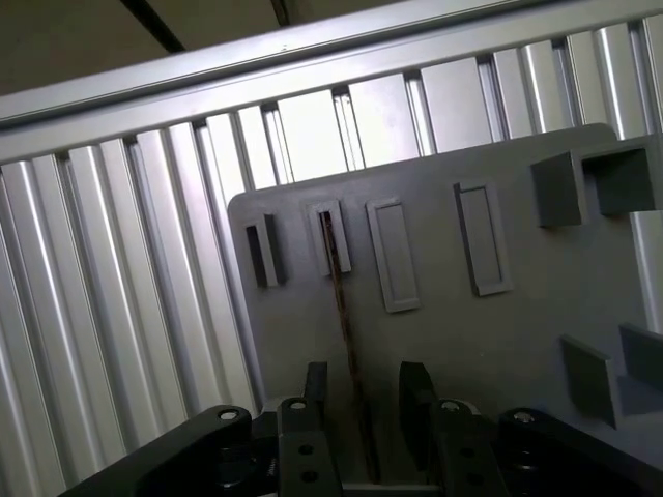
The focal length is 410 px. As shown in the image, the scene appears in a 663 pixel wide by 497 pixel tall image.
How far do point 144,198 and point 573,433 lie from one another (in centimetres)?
22.2

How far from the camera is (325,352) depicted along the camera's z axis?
219 millimetres

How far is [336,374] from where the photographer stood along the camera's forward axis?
0.219 m

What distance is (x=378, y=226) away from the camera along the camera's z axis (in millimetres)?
208

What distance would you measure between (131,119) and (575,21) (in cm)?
24.5

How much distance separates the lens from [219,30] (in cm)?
102.8

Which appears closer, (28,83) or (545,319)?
(545,319)

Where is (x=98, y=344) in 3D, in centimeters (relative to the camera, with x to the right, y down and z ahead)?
(-13.3, 5.2, 23.1)

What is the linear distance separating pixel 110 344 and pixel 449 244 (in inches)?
7.74

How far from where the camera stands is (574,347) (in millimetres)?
204

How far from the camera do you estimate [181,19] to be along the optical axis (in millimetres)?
1033

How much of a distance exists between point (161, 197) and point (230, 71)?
79 mm

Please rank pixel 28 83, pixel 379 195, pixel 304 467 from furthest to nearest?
pixel 28 83 > pixel 379 195 > pixel 304 467

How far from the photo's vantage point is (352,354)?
0.705 feet

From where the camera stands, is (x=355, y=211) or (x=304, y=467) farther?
(x=355, y=211)

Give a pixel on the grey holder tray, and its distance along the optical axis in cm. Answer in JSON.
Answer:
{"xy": [517, 312], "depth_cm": 21.5}

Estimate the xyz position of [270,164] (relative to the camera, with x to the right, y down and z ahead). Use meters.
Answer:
(-0.033, -0.048, 0.223)

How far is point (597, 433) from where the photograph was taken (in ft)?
0.710
